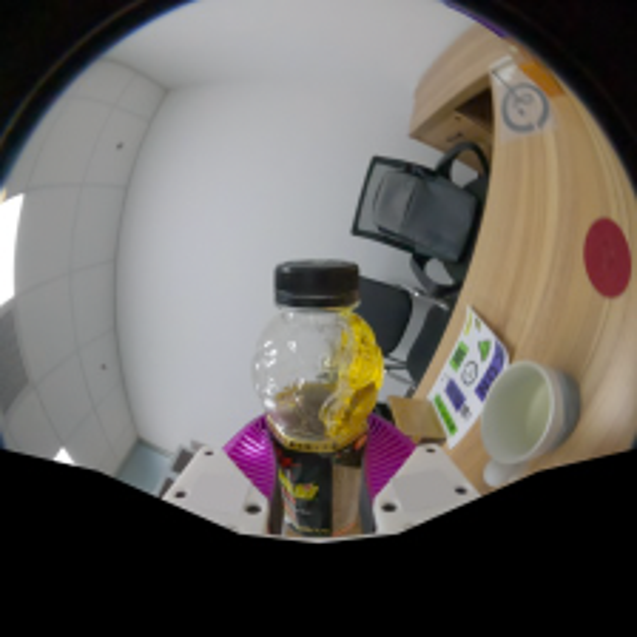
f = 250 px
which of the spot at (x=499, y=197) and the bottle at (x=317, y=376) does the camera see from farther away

The spot at (x=499, y=197).

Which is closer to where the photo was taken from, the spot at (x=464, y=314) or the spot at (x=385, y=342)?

The spot at (x=464, y=314).

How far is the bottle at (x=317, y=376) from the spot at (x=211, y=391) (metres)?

Approximately 2.01 metres.

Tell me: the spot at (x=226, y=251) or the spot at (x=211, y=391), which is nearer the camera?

The spot at (x=226, y=251).

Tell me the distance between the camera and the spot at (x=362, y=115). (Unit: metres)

Approximately 1.12 metres.

